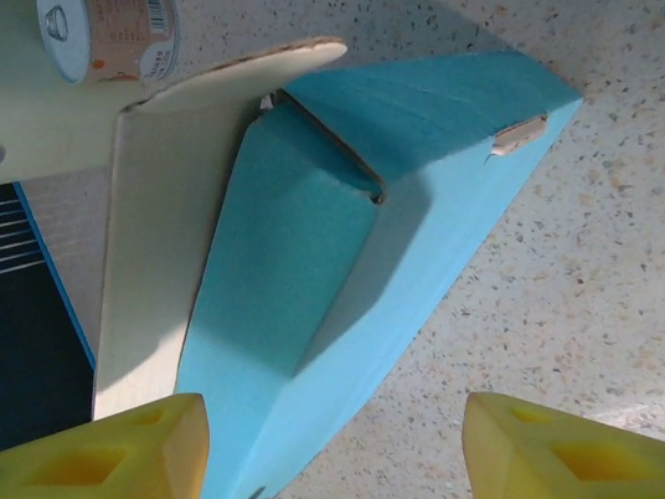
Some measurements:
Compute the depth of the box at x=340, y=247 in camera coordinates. 8.2cm
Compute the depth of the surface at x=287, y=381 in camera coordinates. 10.5cm
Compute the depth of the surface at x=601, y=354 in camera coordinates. 18.5cm
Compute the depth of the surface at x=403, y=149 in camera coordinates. 8.8cm
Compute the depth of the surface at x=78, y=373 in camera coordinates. 70.3cm
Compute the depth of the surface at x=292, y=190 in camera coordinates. 8.1cm
